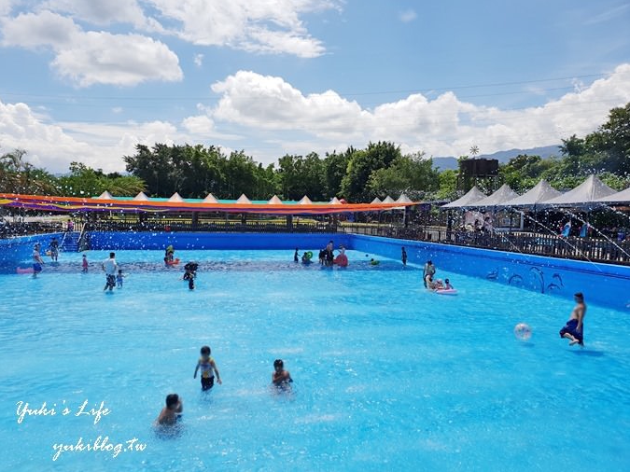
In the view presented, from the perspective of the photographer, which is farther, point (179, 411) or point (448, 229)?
point (448, 229)

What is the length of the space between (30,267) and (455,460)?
22.1 metres

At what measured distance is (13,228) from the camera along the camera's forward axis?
26361 millimetres

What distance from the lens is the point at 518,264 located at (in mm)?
19788

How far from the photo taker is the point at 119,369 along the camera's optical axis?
9285 millimetres

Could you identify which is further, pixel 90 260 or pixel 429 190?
pixel 429 190

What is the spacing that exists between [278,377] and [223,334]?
396 cm

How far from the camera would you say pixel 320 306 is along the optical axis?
15445mm

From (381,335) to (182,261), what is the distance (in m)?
17.3

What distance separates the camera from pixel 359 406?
7796 millimetres

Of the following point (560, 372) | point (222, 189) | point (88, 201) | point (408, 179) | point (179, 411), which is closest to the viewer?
point (179, 411)

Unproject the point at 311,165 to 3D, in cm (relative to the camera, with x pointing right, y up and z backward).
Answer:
(-55, 1050, -7038)

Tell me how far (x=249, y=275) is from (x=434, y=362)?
42.9ft

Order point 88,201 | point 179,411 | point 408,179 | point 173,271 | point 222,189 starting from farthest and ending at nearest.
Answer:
point 222,189 → point 408,179 → point 88,201 → point 173,271 → point 179,411

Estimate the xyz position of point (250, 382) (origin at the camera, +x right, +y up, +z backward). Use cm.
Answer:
(-118, -269, -866)

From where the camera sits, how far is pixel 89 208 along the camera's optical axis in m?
29.9

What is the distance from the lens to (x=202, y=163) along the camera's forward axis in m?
60.2

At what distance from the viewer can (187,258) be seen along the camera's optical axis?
2829 centimetres

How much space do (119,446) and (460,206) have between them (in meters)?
23.5

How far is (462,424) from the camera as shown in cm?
719

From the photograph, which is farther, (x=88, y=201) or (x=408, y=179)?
(x=408, y=179)

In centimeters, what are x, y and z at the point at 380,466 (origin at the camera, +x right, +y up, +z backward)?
(84, -296, -605)

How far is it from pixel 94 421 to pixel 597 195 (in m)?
19.3
